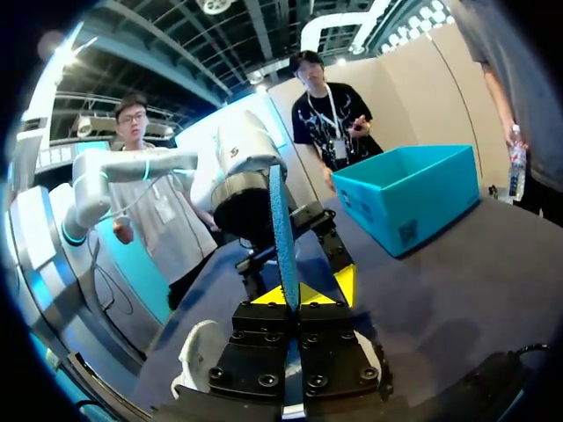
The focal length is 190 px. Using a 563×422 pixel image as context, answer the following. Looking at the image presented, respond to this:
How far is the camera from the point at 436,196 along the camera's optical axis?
28.0cm

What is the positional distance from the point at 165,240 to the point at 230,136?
0.691 m

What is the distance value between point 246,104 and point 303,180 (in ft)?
3.353

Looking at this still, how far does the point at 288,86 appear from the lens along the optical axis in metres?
1.647

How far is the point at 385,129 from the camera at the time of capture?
1.724m

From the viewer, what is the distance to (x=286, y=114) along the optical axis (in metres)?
1.753

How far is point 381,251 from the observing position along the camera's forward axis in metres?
0.358

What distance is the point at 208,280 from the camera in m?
0.598

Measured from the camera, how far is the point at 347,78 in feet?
5.141

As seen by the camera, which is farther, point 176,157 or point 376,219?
point 176,157

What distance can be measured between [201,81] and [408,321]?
6317 millimetres

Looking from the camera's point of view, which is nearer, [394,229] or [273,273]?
[394,229]

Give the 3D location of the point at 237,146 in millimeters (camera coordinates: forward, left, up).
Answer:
(245, 81, 101)

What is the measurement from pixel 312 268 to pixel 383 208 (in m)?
0.217

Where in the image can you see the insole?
(283, 229)

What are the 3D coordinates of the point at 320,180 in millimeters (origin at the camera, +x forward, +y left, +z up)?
(1967, -288, 384)

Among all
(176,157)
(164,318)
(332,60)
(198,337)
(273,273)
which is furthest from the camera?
(332,60)

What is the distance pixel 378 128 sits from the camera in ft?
5.675
